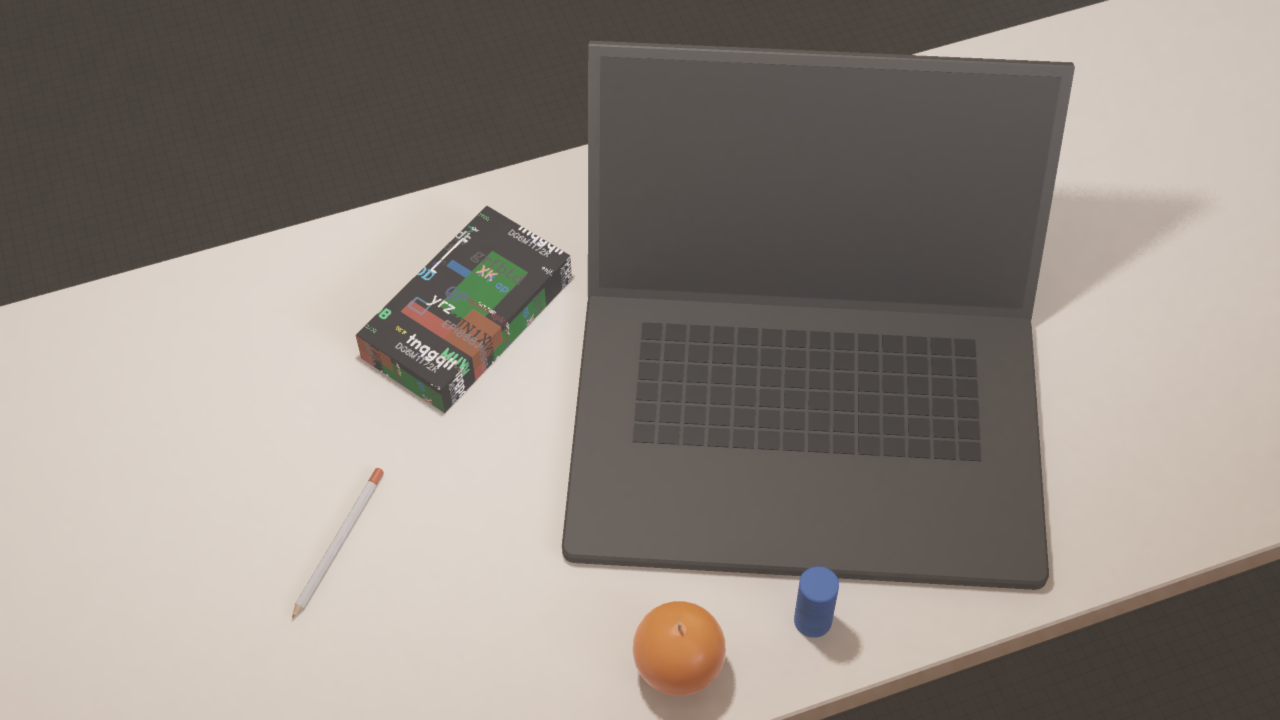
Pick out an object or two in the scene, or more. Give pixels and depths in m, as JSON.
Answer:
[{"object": "box", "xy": [464, 308], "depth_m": 1.359}, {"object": "pencil", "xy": [337, 541], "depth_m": 1.276}]

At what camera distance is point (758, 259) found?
4.473 ft

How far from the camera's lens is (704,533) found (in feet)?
4.173

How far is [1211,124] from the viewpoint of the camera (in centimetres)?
150.6

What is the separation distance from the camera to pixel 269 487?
1.310 meters

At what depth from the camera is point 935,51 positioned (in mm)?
1557

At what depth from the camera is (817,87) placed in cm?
127.8

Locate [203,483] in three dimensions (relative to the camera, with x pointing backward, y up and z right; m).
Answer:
(-1.313, -0.094, -0.331)

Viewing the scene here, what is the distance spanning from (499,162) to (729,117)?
1141 millimetres

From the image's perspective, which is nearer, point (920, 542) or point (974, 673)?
point (920, 542)

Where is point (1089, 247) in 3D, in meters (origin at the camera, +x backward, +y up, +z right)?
(-1.432, 0.093, 0.372)

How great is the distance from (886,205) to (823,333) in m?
0.115

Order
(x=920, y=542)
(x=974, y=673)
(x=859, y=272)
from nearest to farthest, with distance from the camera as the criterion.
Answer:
(x=920, y=542) < (x=859, y=272) < (x=974, y=673)

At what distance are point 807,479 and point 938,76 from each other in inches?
12.31

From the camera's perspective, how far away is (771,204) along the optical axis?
1335 millimetres

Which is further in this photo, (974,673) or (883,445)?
(974,673)

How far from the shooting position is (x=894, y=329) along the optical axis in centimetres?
137.3

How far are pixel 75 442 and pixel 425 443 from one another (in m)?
0.270
